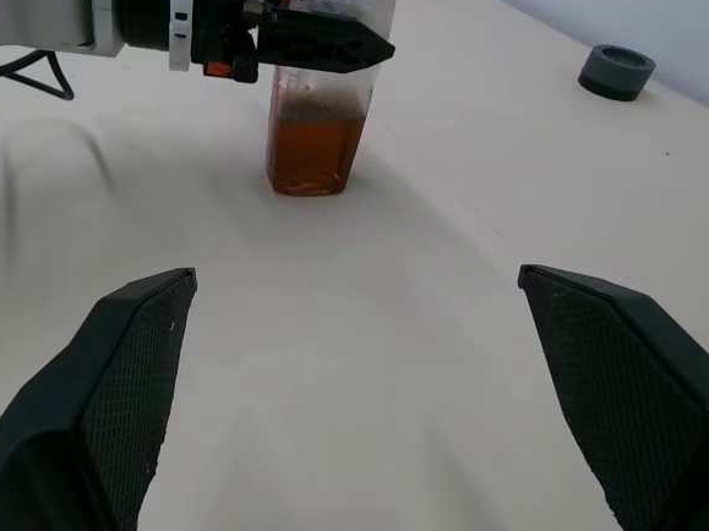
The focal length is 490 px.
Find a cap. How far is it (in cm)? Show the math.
Location: (615, 72)
Opposite edges: (588, 58), (643, 86)
Span in the image = sqrt((643 - 588)**2 + (86 - 58)**2) = 62 px
Actual span ~ 5.8 cm
Depth = focal length * actual span / span in the image = 490 * 5.8 / 62 = 45.8 cm
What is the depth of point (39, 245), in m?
0.239
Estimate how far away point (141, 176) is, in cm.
28.7
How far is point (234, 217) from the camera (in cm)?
27.0
